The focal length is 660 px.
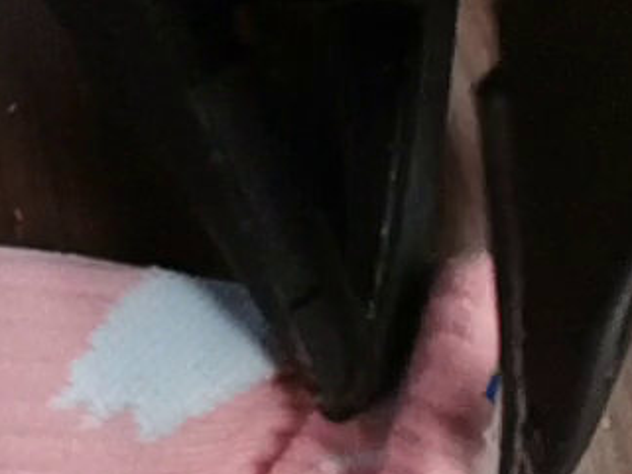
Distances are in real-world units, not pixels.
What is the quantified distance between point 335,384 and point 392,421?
0.040ft

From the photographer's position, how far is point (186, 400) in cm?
9.5

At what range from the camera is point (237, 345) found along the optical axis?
0.319ft

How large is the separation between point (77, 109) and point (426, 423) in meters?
0.077

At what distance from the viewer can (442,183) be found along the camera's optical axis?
118 mm

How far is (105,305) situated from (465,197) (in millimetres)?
66

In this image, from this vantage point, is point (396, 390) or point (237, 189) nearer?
point (237, 189)

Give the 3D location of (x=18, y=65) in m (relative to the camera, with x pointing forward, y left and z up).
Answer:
(0.108, 0.053, 0.031)

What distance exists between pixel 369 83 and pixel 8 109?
61mm

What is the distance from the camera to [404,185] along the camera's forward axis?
9.5 centimetres

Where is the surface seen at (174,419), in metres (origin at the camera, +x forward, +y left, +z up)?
(0.094, 0.021, -0.027)

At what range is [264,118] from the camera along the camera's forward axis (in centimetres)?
7.3

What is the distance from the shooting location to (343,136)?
0.328 feet

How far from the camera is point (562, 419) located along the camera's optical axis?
0.206ft

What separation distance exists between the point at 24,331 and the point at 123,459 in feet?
0.079

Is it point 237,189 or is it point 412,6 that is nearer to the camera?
point 237,189

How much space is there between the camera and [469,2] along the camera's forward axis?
13.2cm

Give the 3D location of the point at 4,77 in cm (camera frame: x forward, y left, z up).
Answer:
(10.7, 5.5, 2.9)

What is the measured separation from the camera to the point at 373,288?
9.4 centimetres

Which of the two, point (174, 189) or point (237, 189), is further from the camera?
point (174, 189)

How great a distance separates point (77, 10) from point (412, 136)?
0.050m
